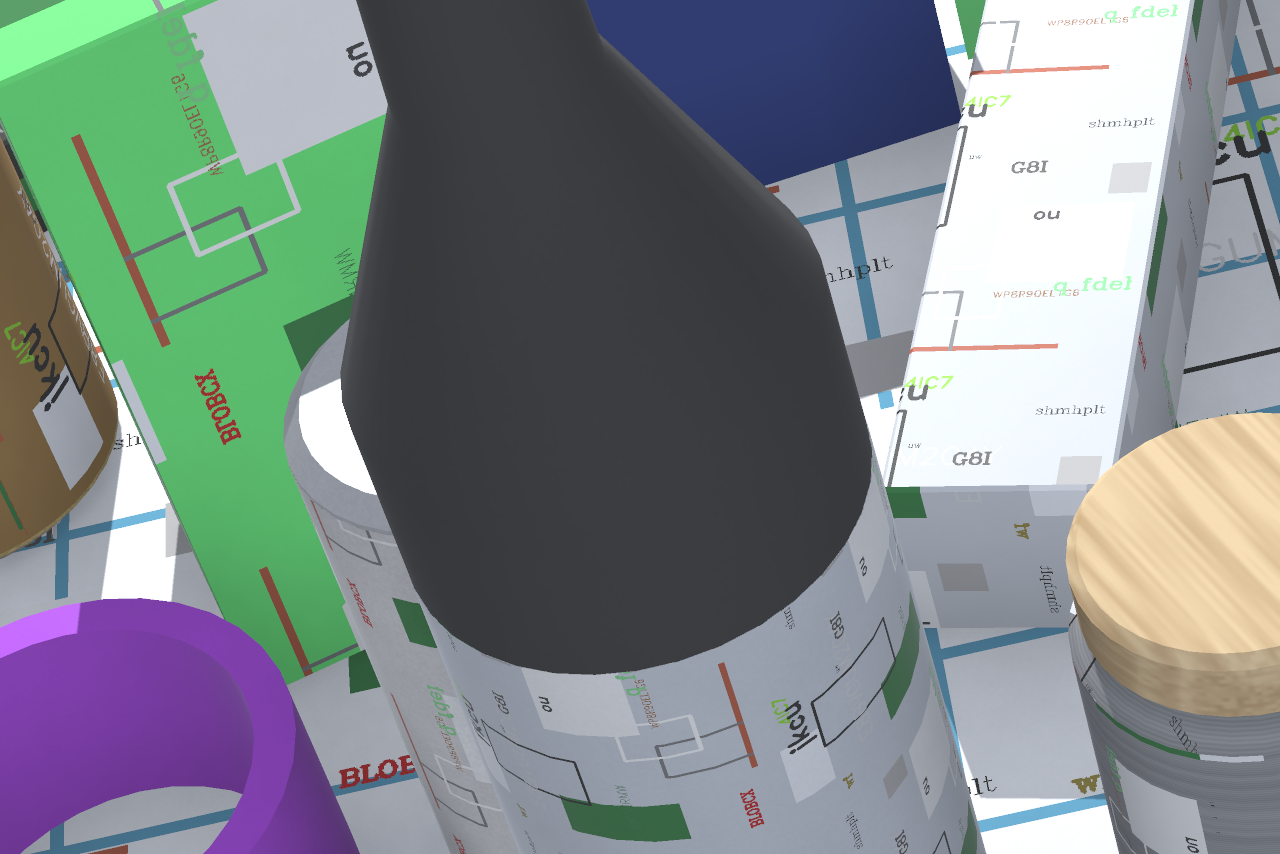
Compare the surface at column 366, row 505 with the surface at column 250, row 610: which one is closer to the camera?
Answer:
surface at column 366, row 505
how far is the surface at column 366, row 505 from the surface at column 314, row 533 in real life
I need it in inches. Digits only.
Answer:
4.8
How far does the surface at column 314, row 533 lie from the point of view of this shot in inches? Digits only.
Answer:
33.0
